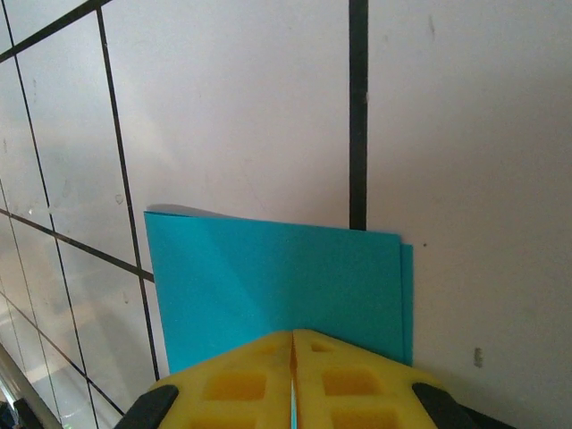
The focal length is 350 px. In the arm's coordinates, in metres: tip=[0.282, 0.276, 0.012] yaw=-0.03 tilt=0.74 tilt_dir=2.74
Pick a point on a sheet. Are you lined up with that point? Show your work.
Sheet: pixel (278, 281)
Going straight down, the gripper lands at: (297, 345)
Error right in the picture ≈ -0.006 m
Error up in the picture ≈ 0.017 m
Picture right, in the arm's axes = (cos(yaw), sin(yaw)) = (cos(-0.03), sin(-0.03)) = (1.000, -0.030)
Picture up, in the arm's axes = (-sin(yaw), cos(yaw)) = (0.030, 1.000)
Move = error right * picture right + error up * picture up = -0.006 * (1.000, -0.030) + 0.017 * (0.030, 1.000) = (-0.005, 0.017) m
New position = tip + move = (0.282, 0.276) + (-0.005, 0.017) = (0.277, 0.293) m
Length of the move = sqrt((-0.005)^2 + 0.017^2) = 0.018 m
Lined up (within 0.02 m)? 0.018 < 0.02, so yes
